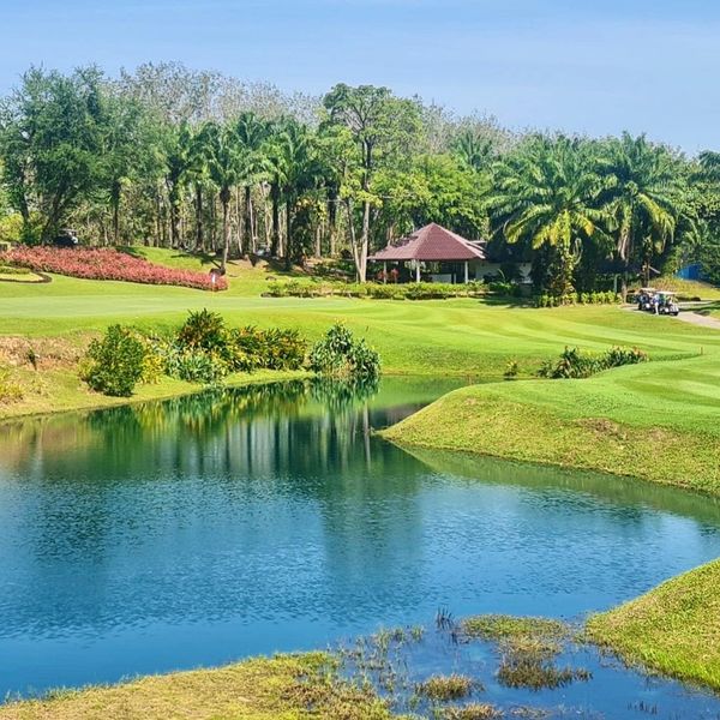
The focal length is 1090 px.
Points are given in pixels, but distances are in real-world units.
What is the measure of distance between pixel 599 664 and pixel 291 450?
850 inches

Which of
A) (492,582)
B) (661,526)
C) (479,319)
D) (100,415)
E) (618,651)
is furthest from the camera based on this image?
(479,319)

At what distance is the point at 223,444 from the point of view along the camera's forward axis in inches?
1549

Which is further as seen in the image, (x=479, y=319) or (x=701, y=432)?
(x=479, y=319)

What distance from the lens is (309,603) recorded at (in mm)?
20984

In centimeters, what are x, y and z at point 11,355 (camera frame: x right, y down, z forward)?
(-1558, -19, 4856)

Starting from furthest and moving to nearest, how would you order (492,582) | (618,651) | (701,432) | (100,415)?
(100,415), (701,432), (492,582), (618,651)

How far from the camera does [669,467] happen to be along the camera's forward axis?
31.7 m

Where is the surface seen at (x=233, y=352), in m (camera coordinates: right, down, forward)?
(-6.74, -0.42, 57.84)

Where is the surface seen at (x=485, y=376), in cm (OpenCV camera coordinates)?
(668, 86, 5791)

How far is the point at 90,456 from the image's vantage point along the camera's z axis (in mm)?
36062

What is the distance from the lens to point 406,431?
4009 centimetres

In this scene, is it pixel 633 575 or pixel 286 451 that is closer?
pixel 633 575

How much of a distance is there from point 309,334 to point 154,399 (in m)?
15.3

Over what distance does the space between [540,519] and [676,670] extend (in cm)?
1097

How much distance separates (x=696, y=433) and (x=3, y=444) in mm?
23489

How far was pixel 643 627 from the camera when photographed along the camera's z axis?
18547 mm

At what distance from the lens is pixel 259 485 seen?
32.1 m

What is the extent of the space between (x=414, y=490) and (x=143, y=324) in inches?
1174

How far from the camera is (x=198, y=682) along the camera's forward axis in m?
16.7

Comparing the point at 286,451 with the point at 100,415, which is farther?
the point at 100,415

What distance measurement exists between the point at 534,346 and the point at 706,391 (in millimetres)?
22092

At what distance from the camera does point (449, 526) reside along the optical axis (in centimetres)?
2700
